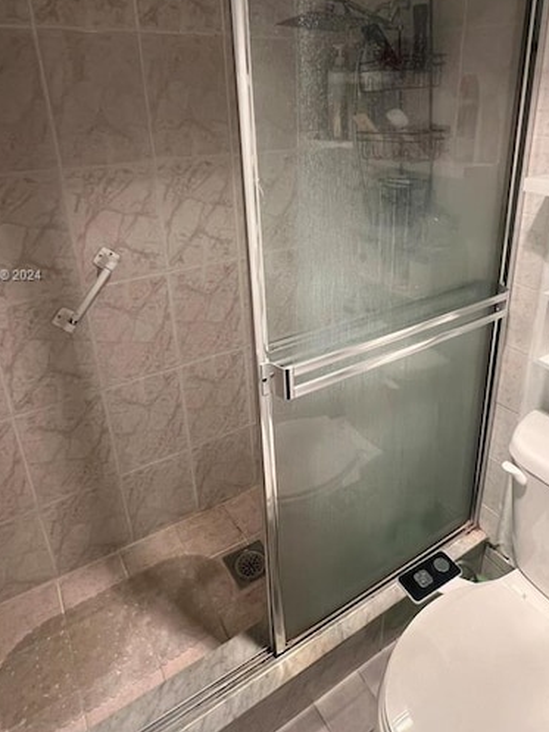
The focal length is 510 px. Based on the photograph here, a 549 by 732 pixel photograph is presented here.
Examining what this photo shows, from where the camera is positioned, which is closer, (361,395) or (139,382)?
(361,395)

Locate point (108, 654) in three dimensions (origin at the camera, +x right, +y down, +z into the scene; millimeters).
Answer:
(-477, 823, 1743)

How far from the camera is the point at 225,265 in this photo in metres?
1.76

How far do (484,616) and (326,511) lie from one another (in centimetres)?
44

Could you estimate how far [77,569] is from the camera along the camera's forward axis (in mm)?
1982

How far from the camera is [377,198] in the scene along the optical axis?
42.7 inches

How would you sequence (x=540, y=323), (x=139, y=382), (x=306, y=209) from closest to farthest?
1. (x=306, y=209)
2. (x=540, y=323)
3. (x=139, y=382)

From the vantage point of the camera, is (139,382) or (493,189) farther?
(139,382)

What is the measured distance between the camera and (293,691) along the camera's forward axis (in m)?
1.51

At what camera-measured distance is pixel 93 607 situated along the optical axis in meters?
1.88

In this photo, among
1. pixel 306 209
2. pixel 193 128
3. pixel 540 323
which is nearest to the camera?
pixel 306 209

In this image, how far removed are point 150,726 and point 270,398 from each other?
843mm

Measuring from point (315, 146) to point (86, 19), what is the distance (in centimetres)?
80

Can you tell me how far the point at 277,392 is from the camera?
111 centimetres

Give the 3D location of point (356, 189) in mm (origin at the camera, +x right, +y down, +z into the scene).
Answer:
(183, -392, 1043)

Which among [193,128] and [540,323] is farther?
[193,128]

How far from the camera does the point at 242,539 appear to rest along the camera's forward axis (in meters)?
2.03

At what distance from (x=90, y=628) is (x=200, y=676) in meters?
0.53

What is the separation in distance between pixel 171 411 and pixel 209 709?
0.86 meters

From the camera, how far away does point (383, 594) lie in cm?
163

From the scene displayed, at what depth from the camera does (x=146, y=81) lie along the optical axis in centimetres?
136

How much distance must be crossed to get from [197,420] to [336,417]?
0.82 m

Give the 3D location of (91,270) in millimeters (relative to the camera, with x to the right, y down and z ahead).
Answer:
(-542, -306, 1556)
